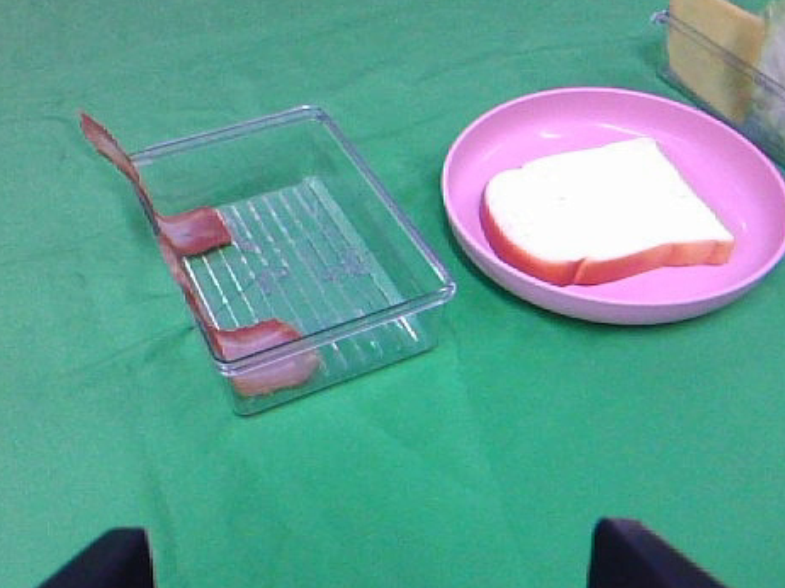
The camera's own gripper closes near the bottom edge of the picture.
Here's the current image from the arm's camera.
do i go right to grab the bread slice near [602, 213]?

Yes.

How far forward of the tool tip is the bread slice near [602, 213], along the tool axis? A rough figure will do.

40 cm.

